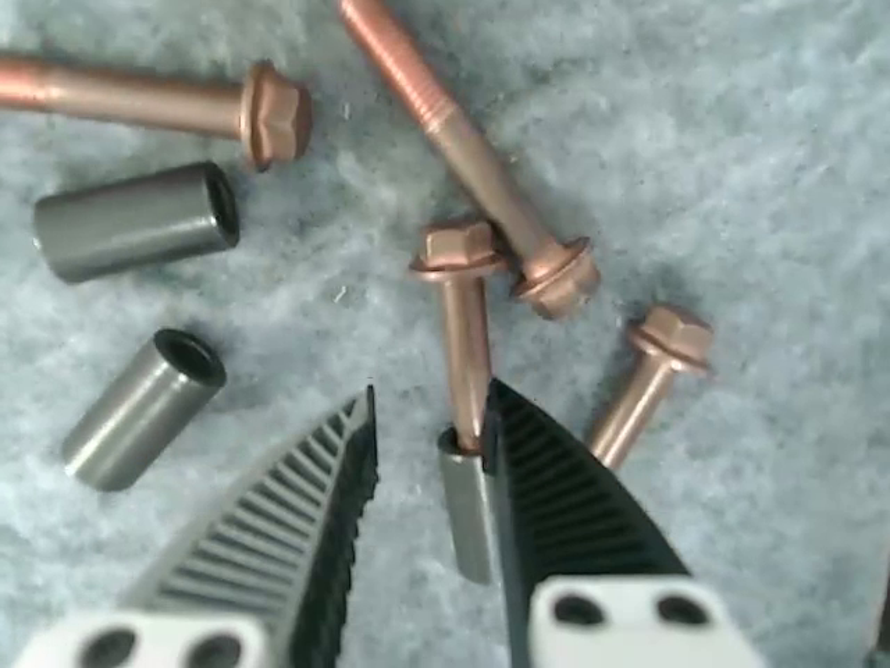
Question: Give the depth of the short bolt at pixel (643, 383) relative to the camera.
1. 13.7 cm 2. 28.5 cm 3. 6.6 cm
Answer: 1

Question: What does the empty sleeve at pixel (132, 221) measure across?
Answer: 1.6 cm

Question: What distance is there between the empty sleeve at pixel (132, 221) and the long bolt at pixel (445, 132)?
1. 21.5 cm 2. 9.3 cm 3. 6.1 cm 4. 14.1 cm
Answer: 3

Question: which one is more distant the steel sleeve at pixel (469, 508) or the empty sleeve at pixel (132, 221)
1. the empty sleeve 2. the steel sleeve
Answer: 2

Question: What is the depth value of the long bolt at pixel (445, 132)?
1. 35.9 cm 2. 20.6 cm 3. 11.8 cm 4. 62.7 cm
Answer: 3

